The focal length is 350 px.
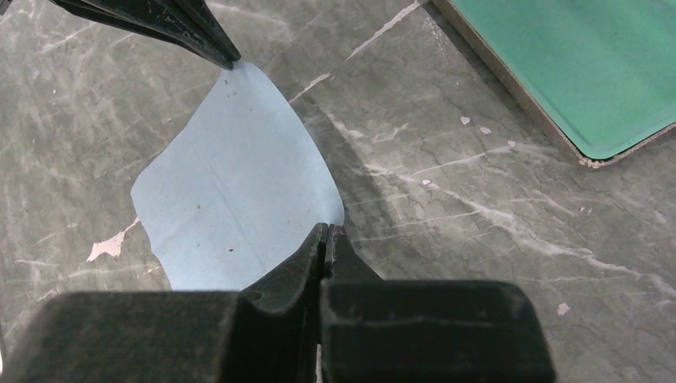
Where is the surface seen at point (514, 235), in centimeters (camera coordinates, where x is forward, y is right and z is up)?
(15.4, 7.6, -2.1)

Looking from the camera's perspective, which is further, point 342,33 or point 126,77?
point 126,77

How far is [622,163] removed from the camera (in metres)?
0.144

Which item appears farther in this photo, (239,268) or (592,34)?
(239,268)

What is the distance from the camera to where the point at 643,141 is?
0.434 ft

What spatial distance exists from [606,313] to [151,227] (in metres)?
0.251

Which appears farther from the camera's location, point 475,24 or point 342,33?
point 342,33

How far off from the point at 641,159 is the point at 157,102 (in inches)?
10.97

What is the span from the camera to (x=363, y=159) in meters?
0.184

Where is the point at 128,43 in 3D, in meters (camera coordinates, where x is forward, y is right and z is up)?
(0.263, -0.165, 0.112)

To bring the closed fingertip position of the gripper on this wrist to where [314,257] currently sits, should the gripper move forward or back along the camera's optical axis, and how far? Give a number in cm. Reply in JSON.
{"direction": "back", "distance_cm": 4.8}

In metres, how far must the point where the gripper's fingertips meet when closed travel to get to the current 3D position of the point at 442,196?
0.058

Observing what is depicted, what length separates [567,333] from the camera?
14.2cm

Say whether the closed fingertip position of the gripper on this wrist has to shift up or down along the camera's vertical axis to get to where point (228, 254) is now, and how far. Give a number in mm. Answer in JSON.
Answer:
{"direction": "down", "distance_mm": 19}

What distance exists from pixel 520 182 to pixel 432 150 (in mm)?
43

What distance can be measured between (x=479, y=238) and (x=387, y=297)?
5.48 inches

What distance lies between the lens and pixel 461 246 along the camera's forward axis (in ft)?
0.529

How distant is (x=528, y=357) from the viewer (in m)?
0.030

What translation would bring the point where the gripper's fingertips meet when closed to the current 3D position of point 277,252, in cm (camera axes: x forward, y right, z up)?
(4.2, -3.1, -1.6)

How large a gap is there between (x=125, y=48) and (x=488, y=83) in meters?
0.263

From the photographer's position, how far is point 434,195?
0.169 meters

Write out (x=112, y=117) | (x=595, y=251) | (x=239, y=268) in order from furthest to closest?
1. (x=112, y=117)
2. (x=239, y=268)
3. (x=595, y=251)

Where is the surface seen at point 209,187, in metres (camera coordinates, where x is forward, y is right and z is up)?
(0.215, -0.084, 0.001)

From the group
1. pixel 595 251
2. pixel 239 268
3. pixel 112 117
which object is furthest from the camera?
pixel 112 117

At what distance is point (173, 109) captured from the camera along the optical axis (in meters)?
0.236

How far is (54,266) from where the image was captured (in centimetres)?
25.5
